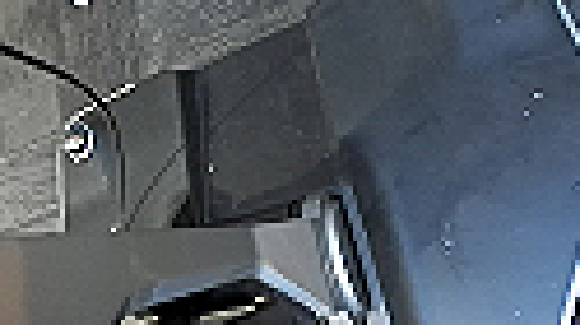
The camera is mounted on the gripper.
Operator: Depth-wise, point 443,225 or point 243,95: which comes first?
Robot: Weighing point 443,225 against point 243,95 for camera distance, the nearer is point 443,225.
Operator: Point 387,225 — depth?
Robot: Looking through the camera, point 387,225 is about 40.0 centimeters away.
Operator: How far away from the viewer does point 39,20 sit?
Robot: The estimated depth of point 39,20 from the camera is 80.0 centimeters.
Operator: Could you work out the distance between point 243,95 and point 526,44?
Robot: distance from point 243,95 to point 526,44 is roughly 32.1 centimeters
